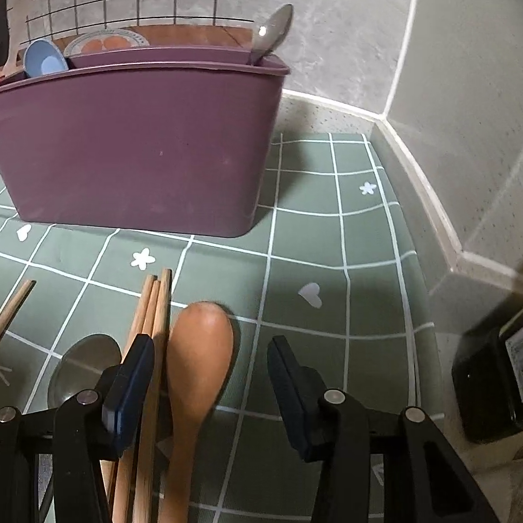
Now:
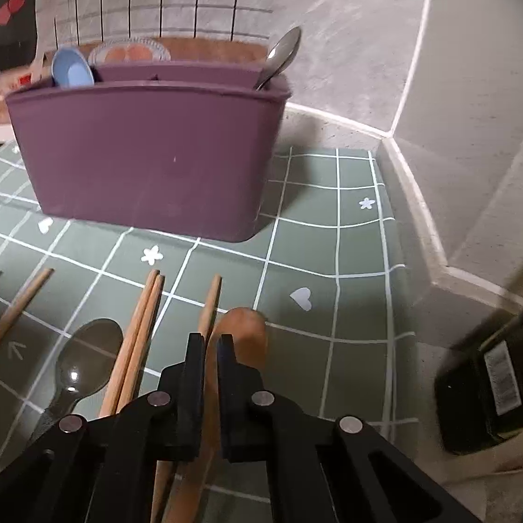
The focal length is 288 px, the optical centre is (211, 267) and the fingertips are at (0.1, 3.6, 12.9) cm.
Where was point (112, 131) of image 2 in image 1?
[90, 121]
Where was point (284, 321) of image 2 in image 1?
[295, 321]
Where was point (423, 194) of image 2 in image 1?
[427, 176]
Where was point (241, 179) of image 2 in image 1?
[237, 166]
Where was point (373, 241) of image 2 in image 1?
[379, 228]
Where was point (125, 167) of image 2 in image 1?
[107, 161]
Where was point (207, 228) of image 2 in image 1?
[201, 224]
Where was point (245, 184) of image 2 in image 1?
[242, 172]
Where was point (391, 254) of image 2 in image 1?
[400, 240]
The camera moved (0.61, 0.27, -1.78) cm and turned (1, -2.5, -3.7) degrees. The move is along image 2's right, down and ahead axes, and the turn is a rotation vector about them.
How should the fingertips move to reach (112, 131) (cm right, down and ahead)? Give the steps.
In image 1: (90, 121)
Lens distortion: too large to triangulate
Estimated depth ≈ 14.4 cm
Right of the camera ≈ -5.7 cm
Down from the camera ≈ -7.8 cm
From the fingertips = (right, down, depth) − fingertips = (-5.7, -7.8, 14.4) − (0.1, 3.6, 12.9) = (-5.8, -11.4, 1.5) cm
Is that point where the fingertips would close? no
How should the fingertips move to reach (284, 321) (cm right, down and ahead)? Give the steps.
In image 1: (295, 321)
Lens distortion: small
Without the rotation = (295, 321) rotated by (-1, 2.5, 3.7) degrees = (305, 333)
Parallax in x = 305 − 284 = 21 px
Pixels from centre = 305 − 211 = 94 px
Depth = (focal length × move right − pixels from centre × move ahead) ÷ parallax = (288 × 0.61 − 94 × (-1.78)) ÷ 21 = (175.68 − (-167.32)) ÷ 21 = 343 ÷ 21 = 16.3 cm
Right of the camera ≈ 4.3 cm
Down from the camera ≈ 3.2 cm
From the fingertips = (right, down, depth) − fingertips = (4.3, 3.2, 16.3) − (0.1, 3.6, 12.9) = (4.2, -0.4, 3.4) cm
Is that point where the fingertips would close? no
